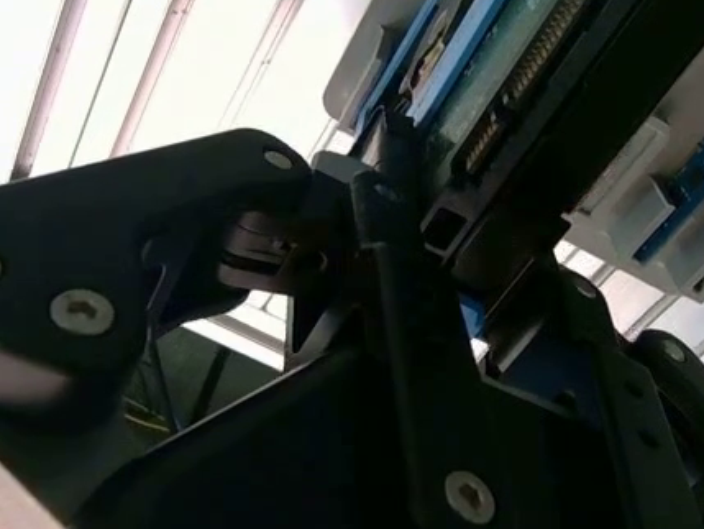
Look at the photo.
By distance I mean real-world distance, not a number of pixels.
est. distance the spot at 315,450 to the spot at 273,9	24 centimeters.
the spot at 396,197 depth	11 centimeters.
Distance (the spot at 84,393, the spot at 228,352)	141 centimeters.
